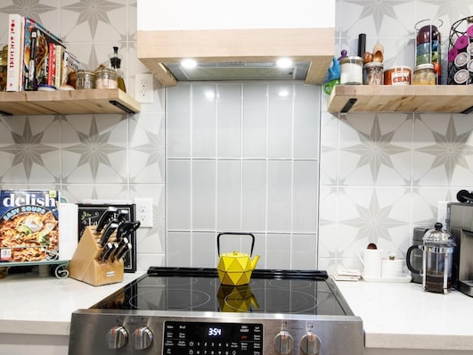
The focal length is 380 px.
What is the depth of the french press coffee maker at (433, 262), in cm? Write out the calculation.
Edges: (437, 222), (436, 293)
Physical span ~ 25.8 cm
Span in pixels = sqrt((437 - 436)**2 + (293 - 222)**2) = 71 px
Distance from the camera = focal length * physical span / span in pixels = 380 * 25.8 / 71 = 138.1 cm
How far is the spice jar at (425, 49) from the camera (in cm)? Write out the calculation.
Edges: (435, 24), (435, 83)
Physical span ~ 22.6 cm
Span in pixels = 83 - 24 = 59 px
Distance from the camera = focal length * physical span / span in pixels = 380 * 22.6 / 59 = 145.6 cm
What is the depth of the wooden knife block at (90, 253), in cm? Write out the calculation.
Edges: (94, 226), (94, 286)
Physical span ~ 22.9 cm
Span in pixels = 286 - 226 = 60 px
Distance from the camera = focal length * physical span / span in pixels = 380 * 22.9 / 60 = 145.0 cm
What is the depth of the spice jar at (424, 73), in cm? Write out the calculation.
Edges: (412, 74), (437, 74)
Physical span ~ 9.1 cm
Span in pixels = 437 - 412 = 25 px
Distance from the camera = focal length * physical span / span in pixels = 380 * 9.1 / 25 = 138.3 cm
